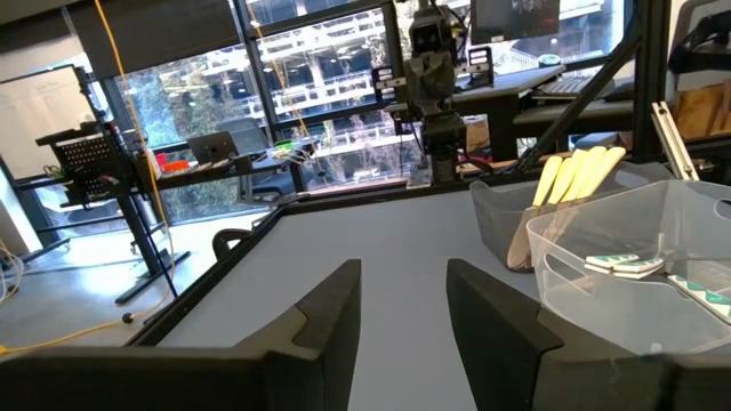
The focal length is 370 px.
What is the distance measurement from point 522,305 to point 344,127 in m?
3.253

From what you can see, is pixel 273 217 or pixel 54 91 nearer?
pixel 273 217

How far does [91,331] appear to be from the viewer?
7.550 ft

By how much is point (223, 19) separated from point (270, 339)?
3.503 m

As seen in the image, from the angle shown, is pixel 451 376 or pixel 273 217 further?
pixel 273 217

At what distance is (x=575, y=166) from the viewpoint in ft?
1.657

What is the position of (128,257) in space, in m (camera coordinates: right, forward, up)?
(-2.223, 3.390, -0.446)

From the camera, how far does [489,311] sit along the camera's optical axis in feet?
0.249

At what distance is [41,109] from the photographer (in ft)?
10.306

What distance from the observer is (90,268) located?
3333 mm

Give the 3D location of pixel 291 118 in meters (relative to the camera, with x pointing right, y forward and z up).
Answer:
(-0.677, 3.245, 0.800)

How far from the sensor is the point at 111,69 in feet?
10.315

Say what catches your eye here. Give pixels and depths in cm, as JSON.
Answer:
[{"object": "whiteboard", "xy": [40, 109], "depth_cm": 314.2}]

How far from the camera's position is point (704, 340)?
0.277 m

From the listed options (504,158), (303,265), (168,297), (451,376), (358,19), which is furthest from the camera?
(358,19)

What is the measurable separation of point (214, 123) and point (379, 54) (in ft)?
5.232

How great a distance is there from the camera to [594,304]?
29.5cm

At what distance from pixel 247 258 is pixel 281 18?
9.528 feet
